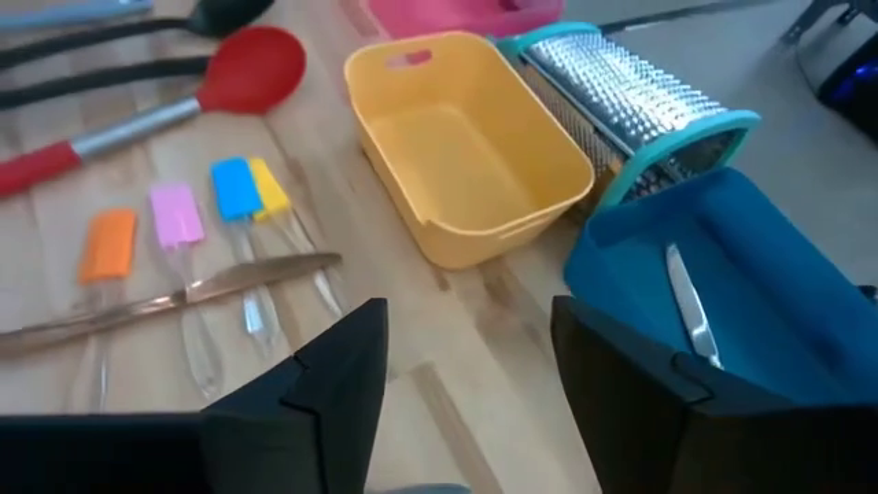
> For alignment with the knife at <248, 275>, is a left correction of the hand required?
Yep
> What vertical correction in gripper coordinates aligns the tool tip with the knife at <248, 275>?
Down: 85 mm
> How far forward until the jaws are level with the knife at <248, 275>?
Approx. 212 mm
